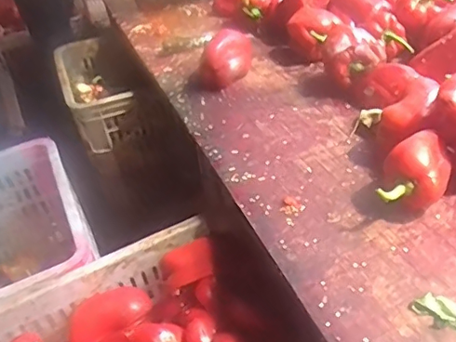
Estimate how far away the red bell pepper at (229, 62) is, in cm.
95.2
